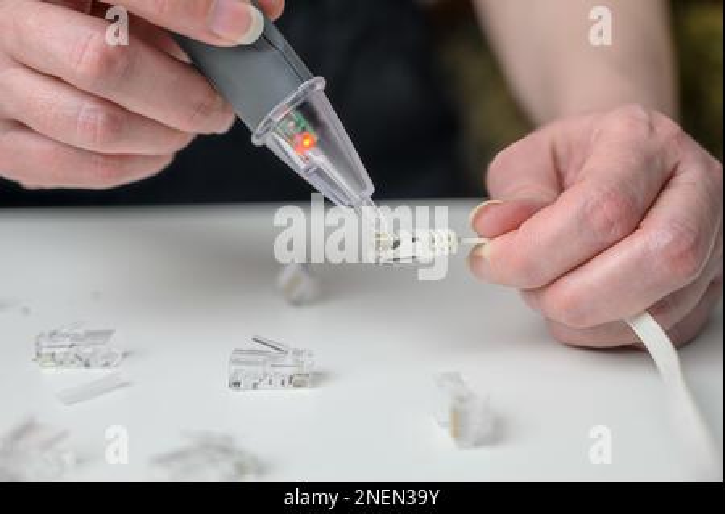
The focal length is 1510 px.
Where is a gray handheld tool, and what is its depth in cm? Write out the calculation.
Pixel: (287, 111)
Edges: (184, 37), (372, 205)
Size in pixels = sqrt((372 - 184)^2 + (205 - 37)^2) = 252 px
Real size ≈ 6.0 cm
Depth = focal length * real size / size in pixels = 1510 * 6.0 / 252 = 36.0 cm
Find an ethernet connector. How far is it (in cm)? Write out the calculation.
Pixel: (207, 461)
Edges: (152, 463), (256, 461)
Size in pixels = sqrt((256 - 152)^2 + (463 - 461)^2) = 104 px
Real size ≈ 2.2 cm
Depth = focal length * real size / size in pixels = 1510 * 2.2 / 104 = 31.9 cm
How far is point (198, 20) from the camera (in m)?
0.34
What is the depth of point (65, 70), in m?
0.36
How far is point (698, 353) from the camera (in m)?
0.37
